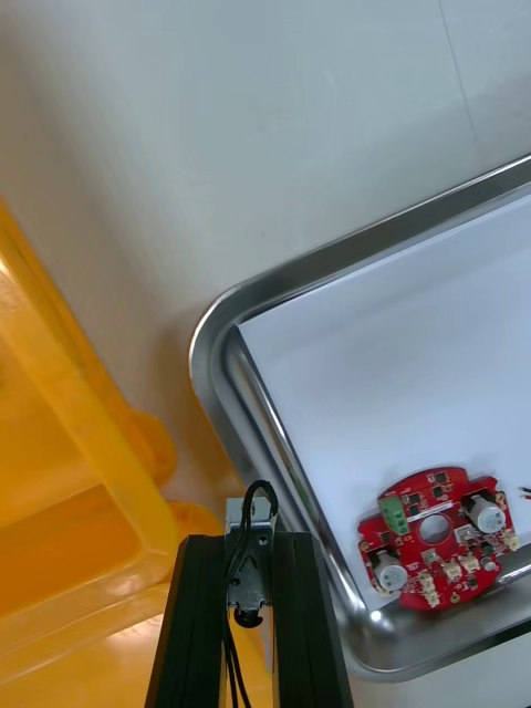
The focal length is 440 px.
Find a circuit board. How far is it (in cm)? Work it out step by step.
Position in the image: (437, 537)
Edges: (365, 564), (509, 512)
Size in pixels = √((509 − 365)² + (564 − 512)²) = 153 px
Physical size ≈ 9.1 cm
Distance from the camera = focal length × physical size ÷ size in pixels = 440 × 9.1 ÷ 153 = 26.2 cm
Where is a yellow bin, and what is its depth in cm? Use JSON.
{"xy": [80, 510], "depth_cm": 22.2}
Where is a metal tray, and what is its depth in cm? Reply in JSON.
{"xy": [221, 370], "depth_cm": 20.4}
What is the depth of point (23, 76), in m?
0.179
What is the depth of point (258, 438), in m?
0.220
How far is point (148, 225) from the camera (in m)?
0.201
